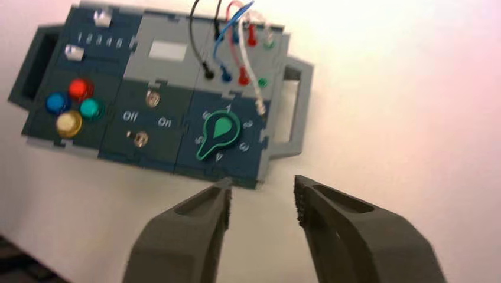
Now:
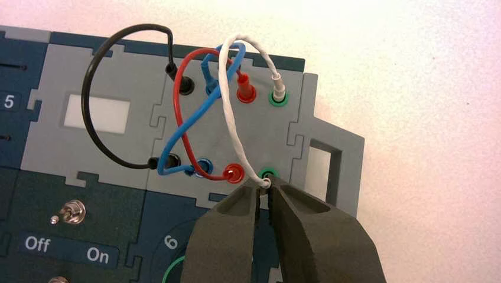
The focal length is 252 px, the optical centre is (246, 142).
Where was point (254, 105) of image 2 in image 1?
[256, 48]
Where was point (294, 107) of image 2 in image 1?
[277, 49]
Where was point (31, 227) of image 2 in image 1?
[127, 107]
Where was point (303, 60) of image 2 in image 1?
[284, 26]
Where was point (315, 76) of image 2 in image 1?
[289, 35]
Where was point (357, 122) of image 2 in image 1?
[319, 78]
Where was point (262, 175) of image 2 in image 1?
[258, 82]
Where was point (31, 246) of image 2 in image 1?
[126, 117]
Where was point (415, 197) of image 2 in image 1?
[355, 124]
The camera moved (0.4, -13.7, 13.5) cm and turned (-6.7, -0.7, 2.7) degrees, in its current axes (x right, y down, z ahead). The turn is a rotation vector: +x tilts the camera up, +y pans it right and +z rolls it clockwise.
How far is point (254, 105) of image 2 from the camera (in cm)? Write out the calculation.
Match in image 1: (256, 48)
Lens distortion: small
Without the rotation = (256, 48) rotated by (6.7, 0.7, -2.7) degrees = (254, 12)
Disparity in y = 12 − 105 = -93 px
Pixels from centre = 12 − 142 = -130 px
Depth = (focal length × move down − pixels from centre × move ahead) / disparity = (252 × (-13.7) − (-130) × 13.5) / (-93) = (-3452.4 − (-1755)) / (-93) = -1697.4 / (-93) = 18.3 cm
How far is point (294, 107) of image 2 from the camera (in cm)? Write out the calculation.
Match in image 1: (277, 49)
Lens distortion: small
Without the rotation = (277, 49) rotated by (6.7, 0.7, -2.7) degrees = (276, 12)
Disparity in y = 12 − 107 = -95 px
Pixels from centre = 12 − 142 = -130 px
Depth = (focal length × move down − pixels from centre × move ahead) / disparity = (252 × (-13.7) − (-130) × 13.5) / (-95) = (-3452.4 − (-1755)) / (-95) = -1697.4 / (-95) = 17.9 cm
